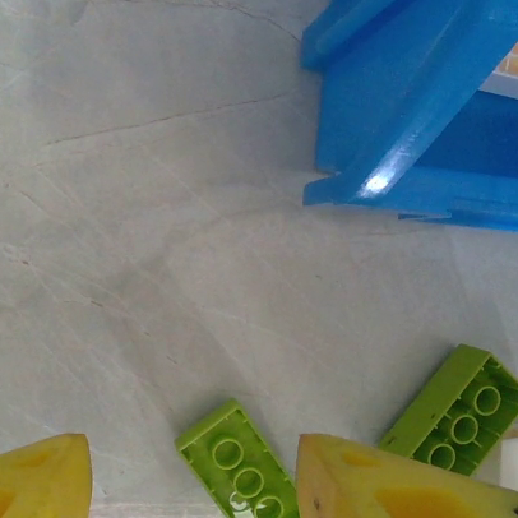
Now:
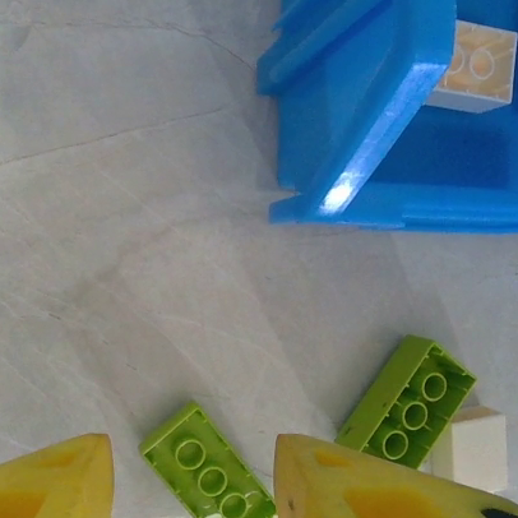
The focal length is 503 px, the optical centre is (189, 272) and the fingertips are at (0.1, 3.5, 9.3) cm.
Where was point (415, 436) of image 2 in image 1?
[463, 451]
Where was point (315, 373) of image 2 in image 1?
[360, 378]
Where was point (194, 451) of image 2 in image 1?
[232, 450]
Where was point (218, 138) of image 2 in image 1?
[276, 127]
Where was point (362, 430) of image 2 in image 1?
[408, 441]
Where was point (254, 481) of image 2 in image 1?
[290, 485]
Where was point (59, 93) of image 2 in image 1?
[113, 73]
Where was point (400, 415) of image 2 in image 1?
[449, 427]
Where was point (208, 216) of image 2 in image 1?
[260, 208]
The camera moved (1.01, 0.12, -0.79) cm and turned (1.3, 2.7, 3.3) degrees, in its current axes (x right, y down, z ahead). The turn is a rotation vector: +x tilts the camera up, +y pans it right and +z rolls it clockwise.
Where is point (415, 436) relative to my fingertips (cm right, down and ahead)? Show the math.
Match in image 1: (463, 451)
Lens distortion: small
Without the rotation = (463, 451) rotated by (-1.3, -2.7, -3.3) degrees = (445, 444)
Shift in x = 445 − 415 = 30 px
Pixels from centre = 445 − 189 = 256 px
Depth = (focal length × move right − pixels from centre × move ahead) ÷ shift = (503 × 1.01 − 256 × (-0.79)) ÷ 30 = (508.03 − (-202.24)) ÷ 30 = 710.27 ÷ 30 = 23.7 cm
Right of the camera ≈ 10.8 cm
Down from the camera ≈ 7.9 cm
From the fingertips = (right, down, depth) − fingertips = (10.8, 7.9, 23.7) − (0.1, 3.5, 9.3) = (10.7, 4.4, 14.4) cm
If I closed now, would that point be between the fingertips? no
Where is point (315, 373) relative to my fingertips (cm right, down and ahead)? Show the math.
Match in image 1: (360, 378)
Lens distortion: small
Without the rotation = (360, 378) rotated by (-1.3, -2.7, -3.3) degrees = (341, 379)
Shift in x = 341 − 315 = 26 px
Pixels from centre = 341 − 189 = 152 px
Depth = (focal length × move right − pixels from centre × move ahead) ÷ shift = (503 × 1.01 − 152 × (-0.79)) ÷ 26 = (508.03 − (-120.08)) ÷ 26 = 628.11 ÷ 26 = 24.2 cm
Right of the camera = (x − centre x) × depth ÷ focal length = (315 − 189) × 24.2 ÷ 503 = 6.1 cm
Down from the camera = (y − centre y) × depth ÷ focal length = (373 − 272) × 24.2 ÷ 503 = 4.9 cm
From the fingertips = (right, down, depth) − fingertips = (6.1, 4.9, 24.2) − (0.1, 3.5, 9.3) = (6.0, 1.4, 14.9) cm
If I closed now, would that point be between the fingertips? no
